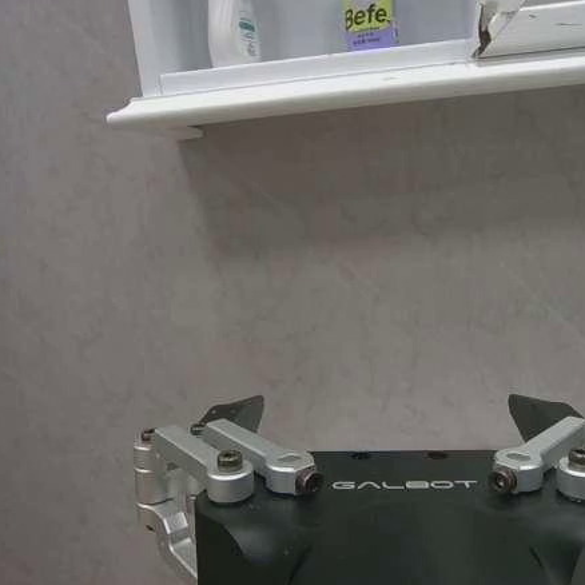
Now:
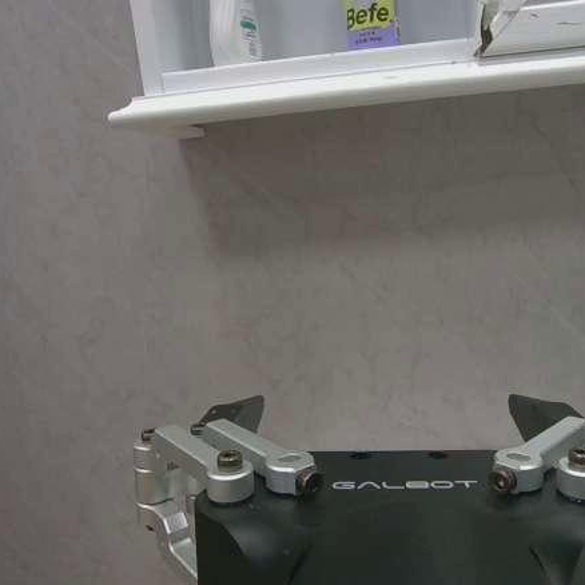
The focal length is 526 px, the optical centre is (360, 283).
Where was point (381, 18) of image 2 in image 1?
[379, 18]
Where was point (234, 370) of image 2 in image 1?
[233, 371]
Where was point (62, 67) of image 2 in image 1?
[60, 67]
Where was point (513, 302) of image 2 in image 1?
[512, 303]
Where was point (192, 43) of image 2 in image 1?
[191, 44]
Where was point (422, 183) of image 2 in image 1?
[421, 184]
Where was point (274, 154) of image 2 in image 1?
[273, 154]
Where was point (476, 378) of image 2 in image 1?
[475, 379]
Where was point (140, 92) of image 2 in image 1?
[139, 93]
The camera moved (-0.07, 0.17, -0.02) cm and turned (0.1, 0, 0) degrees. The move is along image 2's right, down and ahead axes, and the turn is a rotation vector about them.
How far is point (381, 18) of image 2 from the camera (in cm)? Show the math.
Same point in image 1: (379, 18)
Lens distortion: small
Without the rotation = (379, 18) rotated by (-0.1, 0, 0) degrees = (379, 19)
Shift in x = 379 − 381 = -2 px, too small to triangulate
Depth by eye ≈ 41.2 cm
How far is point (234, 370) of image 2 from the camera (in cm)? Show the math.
Same point in image 1: (233, 371)
Lens distortion: small
Without the rotation = (233, 371) rotated by (-0.1, 0, 0) degrees = (233, 372)
Shift in y = 372 − 370 = 2 px, too small to triangulate
Depth by eye ≈ 56.9 cm
